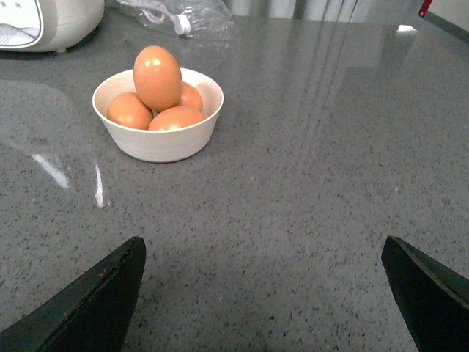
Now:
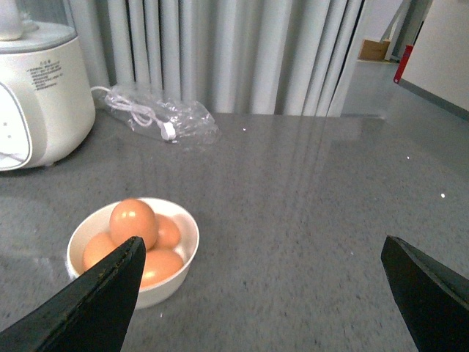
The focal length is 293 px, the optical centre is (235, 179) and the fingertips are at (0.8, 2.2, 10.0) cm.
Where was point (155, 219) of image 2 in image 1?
[180, 74]
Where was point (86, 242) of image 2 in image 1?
[110, 98]
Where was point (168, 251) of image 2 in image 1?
[193, 109]
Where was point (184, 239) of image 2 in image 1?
[207, 106]
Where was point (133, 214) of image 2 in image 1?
[158, 62]
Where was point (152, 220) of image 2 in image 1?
[177, 72]
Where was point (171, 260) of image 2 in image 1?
[195, 114]
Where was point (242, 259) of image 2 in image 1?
[264, 131]
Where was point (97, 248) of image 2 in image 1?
[121, 102]
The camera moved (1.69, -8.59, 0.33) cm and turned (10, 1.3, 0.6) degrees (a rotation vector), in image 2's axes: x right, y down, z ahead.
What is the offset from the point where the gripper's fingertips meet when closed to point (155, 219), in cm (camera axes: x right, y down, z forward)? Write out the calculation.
Match in image 1: (180, 74)
Lens distortion: small
Corrected for the turn = (180, 74) rotated by (-10, -1.3, -0.6) degrees = (175, 129)
Disparity in y = 129 - 219 = -90 px
Pixels from centre = 129 - 179 = -50 px
Depth = (focal length · move down - pixels from centre · move ahead) / disparity = (293 · (-8.59) - (-50) · 0.33) / (-90) = (-2516.87 - (-16.5)) / (-90) = -2500.37 / (-90) = 27.8 cm
Right of the camera = (x - centre x) · depth / focal length = (155 - 235) · 27.8 / 293 = -7.6 cm
Down from the camera = (y - centre y) · depth / focal length = (219 - 179) · 27.8 / 293 = 3.8 cm
From the fingertips = (right, down, depth) - fingertips = (-7.6, 3.8, 27.8) - (0.8, 2.2, 10.0) = (-8.4, 1.6, 17.8) cm
Between the fingers? no
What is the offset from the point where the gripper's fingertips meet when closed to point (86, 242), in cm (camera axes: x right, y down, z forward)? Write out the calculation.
Match in image 1: (110, 98)
Lens distortion: small
Corrected for the turn = (110, 98) rotated by (-10, -1.3, -0.6) degrees = (106, 152)
Disparity in y = 152 - 242 = -90 px
Pixels from centre = 152 - 179 = -27 px
Depth = (focal length · move down - pixels from centre · move ahead) / disparity = (293 · (-8.59) - (-27) · 0.33) / (-90) = (-2516.87 - (-8.91)) / (-90) = -2507.96 / (-90) = 27.9 cm
Right of the camera = (x - centre x) · depth / focal length = (86 - 235) · 27.9 / 293 = -14.2 cm
Down from the camera = (y - centre y) · depth / focal length = (242 - 179) · 27.9 / 293 = 6.0 cm
From the fingertips = (right, down, depth) - fingertips = (-14.2, 6.0, 27.9) - (0.8, 2.2, 10.0) = (-15.0, 3.8, 17.9) cm
Between the fingers? no
